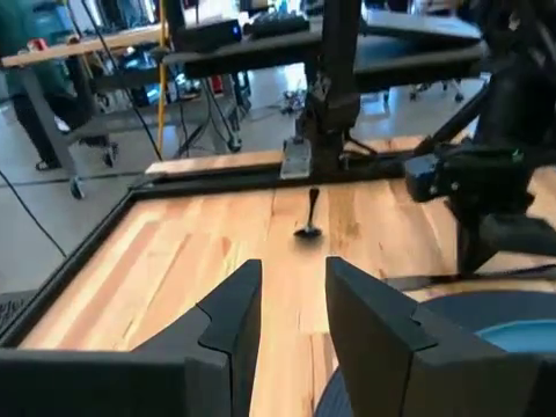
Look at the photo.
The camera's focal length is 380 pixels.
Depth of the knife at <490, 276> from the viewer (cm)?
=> Approx. 42.1 centimeters
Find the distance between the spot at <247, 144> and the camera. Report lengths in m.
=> Approx. 3.138 meters
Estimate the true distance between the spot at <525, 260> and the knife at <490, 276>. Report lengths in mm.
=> Approx. 52 millimeters
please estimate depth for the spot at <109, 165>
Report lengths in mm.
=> Approx. 3205 millimeters
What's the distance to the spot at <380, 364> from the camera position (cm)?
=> Approx. 7.0 centimeters
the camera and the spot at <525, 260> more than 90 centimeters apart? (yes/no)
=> No
